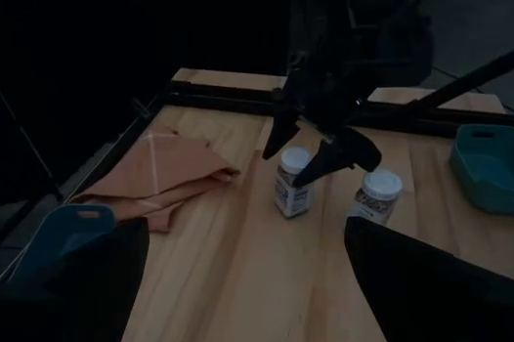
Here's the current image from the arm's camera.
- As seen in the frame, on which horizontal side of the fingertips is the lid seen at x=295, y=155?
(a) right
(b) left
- a
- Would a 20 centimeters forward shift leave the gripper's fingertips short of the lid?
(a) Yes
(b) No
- a
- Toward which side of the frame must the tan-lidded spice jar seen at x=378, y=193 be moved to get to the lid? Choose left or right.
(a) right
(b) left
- b
